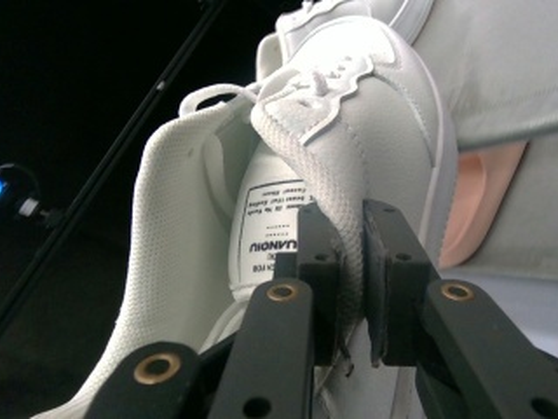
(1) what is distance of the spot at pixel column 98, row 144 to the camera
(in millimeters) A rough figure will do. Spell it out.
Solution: one thousand one hundred eighty-nine millimetres
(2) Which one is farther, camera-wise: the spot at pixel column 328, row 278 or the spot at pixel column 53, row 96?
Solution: the spot at pixel column 53, row 96
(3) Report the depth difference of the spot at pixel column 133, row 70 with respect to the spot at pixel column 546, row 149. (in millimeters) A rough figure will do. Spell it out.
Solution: eight hundred seventy-eight millimetres
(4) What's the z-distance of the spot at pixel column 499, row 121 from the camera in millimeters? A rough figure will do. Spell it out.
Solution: one hundred eighty-nine millimetres
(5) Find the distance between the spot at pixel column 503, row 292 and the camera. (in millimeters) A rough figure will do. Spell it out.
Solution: three hundred thirty-six millimetres
